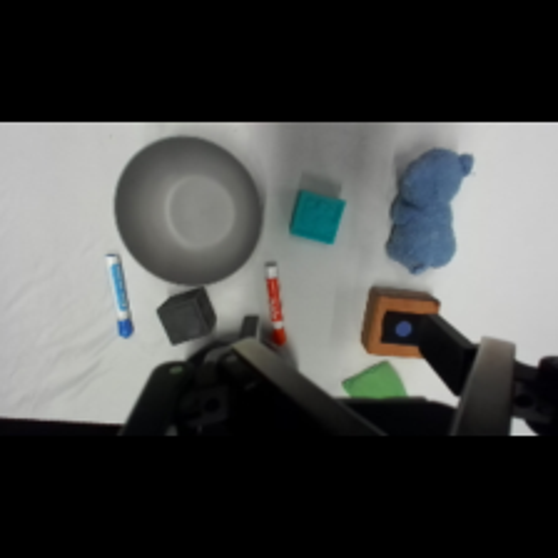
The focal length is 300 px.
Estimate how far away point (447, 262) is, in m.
0.394
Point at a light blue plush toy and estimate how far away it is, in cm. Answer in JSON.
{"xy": [427, 210], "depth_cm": 37.2}
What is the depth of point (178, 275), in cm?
39.0
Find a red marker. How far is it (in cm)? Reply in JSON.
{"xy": [275, 302], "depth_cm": 43.3}
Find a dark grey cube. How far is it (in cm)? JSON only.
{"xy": [185, 315], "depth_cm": 39.7}
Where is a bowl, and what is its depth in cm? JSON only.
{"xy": [190, 210], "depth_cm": 40.9}
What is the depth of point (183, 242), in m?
0.419
